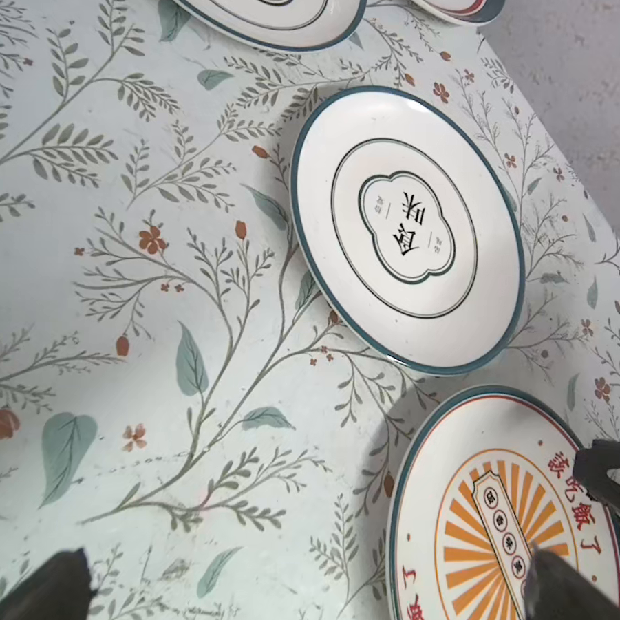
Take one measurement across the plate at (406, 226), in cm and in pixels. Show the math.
Actual size ≈ 17.9 cm
Edge pixels: (335, 96), (480, 365)
Size in the image = sqrt((480 - 335)^2 + (365 - 96)^2) = 306 px
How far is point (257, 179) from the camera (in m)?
0.26
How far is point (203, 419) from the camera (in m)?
0.21
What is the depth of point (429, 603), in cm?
23.4
